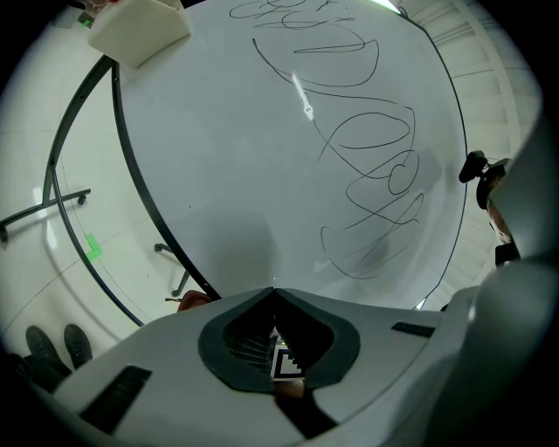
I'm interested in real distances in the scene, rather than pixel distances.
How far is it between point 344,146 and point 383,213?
13.8 centimetres

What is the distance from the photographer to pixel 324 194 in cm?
18.5

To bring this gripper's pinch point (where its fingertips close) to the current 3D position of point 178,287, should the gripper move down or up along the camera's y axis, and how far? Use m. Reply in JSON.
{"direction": "down", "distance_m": 0.504}

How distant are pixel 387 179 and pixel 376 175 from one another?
0.089ft

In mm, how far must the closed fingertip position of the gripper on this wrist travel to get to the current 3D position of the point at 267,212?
107

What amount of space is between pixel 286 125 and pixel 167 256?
1305 mm

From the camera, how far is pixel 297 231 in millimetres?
206

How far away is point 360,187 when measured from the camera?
0.181m

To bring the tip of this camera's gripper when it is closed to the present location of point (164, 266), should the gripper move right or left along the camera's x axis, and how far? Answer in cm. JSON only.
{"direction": "left", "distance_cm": 95.6}

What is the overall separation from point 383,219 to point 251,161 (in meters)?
0.243

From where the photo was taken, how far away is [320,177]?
0.176m

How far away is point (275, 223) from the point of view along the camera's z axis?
0.199 meters

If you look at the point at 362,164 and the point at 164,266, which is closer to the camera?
the point at 362,164

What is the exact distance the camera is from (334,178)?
176 mm

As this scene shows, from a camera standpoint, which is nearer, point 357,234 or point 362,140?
point 362,140

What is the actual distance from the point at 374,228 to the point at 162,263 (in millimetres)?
1364

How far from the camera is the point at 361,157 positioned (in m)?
0.164

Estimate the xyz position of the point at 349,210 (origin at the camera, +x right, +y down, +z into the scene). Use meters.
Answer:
(0.118, -0.015, 0.195)

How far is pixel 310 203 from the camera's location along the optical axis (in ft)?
0.624

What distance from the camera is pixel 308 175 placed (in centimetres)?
17.5

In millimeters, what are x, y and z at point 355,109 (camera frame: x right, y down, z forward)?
(114, -159, 138)

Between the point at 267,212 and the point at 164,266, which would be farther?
the point at 164,266

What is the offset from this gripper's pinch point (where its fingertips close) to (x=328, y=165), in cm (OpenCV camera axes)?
(6.5, -13.0, 6.0)

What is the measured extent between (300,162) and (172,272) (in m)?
1.320

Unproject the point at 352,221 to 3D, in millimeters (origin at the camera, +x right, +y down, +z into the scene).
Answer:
(127, 2, 202)
